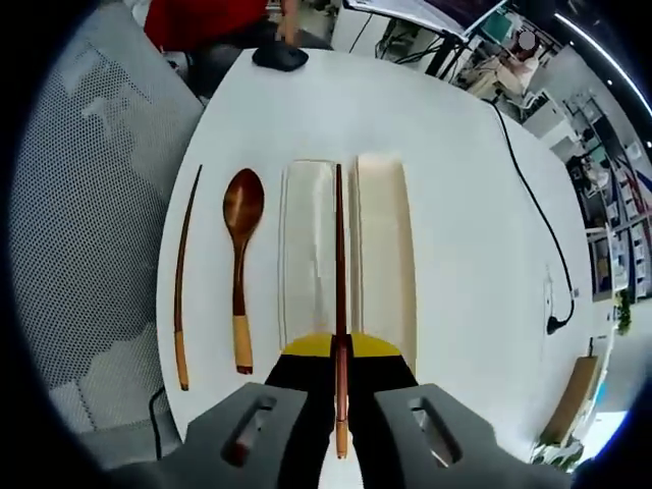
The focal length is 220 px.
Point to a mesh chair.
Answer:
(92,204)

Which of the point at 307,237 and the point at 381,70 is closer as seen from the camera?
the point at 307,237

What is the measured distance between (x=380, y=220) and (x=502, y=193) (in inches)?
10.02

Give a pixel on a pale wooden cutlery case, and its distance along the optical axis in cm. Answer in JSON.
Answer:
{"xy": [306, 255], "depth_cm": 19.2}

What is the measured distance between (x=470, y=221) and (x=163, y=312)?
0.365 metres

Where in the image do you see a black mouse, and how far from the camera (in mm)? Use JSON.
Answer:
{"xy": [280, 56], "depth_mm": 242}

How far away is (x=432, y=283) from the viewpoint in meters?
0.209

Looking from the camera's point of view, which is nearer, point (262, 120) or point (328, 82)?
point (262, 120)

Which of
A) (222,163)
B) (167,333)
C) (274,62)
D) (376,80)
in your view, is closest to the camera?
(167,333)

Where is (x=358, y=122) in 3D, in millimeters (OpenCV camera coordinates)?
(28, -148, 249)

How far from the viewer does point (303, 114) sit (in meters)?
0.237

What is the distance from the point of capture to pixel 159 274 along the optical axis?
0.521 ft

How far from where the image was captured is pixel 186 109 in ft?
0.627

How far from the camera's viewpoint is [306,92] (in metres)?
0.251

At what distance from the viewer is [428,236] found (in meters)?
0.222

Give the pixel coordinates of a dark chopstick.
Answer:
(339, 245)

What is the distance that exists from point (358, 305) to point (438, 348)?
0.354ft

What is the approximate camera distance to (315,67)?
0.898 ft

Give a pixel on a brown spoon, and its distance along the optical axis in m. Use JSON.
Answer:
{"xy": [241, 255], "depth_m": 0.177}

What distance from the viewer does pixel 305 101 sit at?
0.805 ft

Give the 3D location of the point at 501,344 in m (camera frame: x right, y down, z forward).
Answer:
(0.229, 0.148, 0.206)

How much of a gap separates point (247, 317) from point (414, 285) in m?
0.150
